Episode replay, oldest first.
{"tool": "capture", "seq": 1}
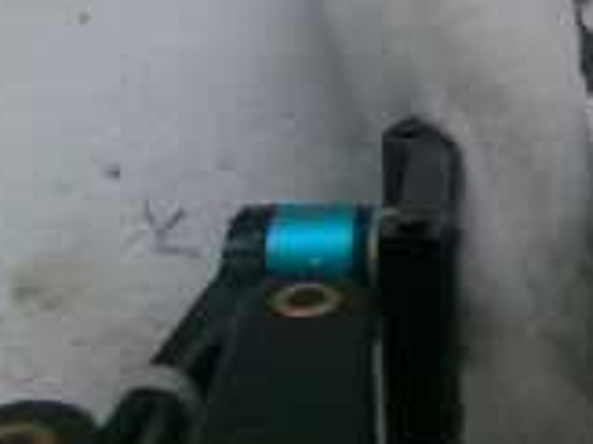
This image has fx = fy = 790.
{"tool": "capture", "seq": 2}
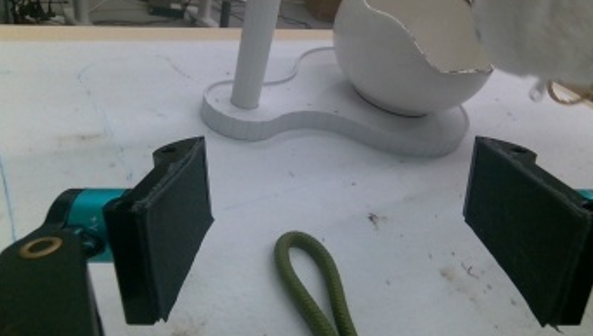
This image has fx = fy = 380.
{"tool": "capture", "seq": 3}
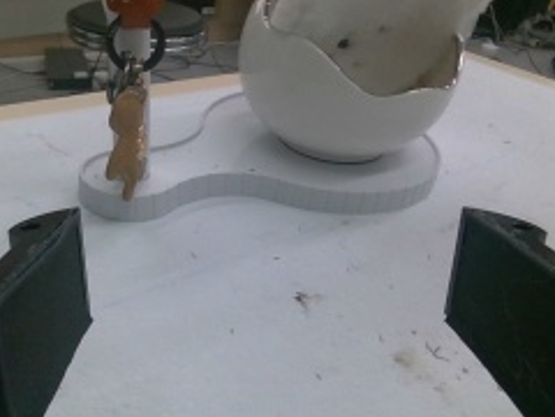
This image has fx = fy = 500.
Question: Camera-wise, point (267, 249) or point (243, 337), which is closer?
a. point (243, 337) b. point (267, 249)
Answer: a.

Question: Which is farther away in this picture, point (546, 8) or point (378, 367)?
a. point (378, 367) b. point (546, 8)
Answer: b.

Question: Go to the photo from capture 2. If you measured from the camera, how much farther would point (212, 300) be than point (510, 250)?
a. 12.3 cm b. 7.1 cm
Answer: b.

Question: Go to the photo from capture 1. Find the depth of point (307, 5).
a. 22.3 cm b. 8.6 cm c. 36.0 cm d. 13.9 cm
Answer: d.

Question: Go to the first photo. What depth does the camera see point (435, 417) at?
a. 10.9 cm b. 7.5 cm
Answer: b.

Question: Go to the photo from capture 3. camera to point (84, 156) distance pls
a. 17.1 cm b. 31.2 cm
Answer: b.

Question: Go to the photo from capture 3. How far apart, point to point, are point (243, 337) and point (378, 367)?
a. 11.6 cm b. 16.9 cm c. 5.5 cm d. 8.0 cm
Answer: c.

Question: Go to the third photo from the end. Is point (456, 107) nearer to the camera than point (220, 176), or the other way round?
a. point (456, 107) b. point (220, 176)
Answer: a.

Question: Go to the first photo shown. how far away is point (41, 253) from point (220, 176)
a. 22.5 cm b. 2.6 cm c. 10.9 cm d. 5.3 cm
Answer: b.

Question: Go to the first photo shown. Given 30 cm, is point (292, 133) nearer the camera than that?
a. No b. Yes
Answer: b.

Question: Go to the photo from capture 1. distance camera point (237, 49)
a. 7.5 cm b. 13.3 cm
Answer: b.

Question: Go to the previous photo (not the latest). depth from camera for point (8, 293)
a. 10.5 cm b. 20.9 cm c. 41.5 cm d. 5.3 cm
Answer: d.

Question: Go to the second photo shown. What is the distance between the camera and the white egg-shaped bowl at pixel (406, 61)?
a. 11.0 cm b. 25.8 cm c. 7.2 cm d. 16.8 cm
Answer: b.

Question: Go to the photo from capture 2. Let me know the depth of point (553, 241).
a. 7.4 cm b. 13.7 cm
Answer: a.

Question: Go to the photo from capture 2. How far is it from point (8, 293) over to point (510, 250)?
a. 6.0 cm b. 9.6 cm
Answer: b.

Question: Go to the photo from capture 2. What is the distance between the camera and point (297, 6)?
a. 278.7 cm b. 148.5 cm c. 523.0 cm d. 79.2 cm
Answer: a.

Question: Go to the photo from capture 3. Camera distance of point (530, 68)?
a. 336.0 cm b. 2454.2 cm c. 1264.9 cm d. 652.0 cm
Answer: a.

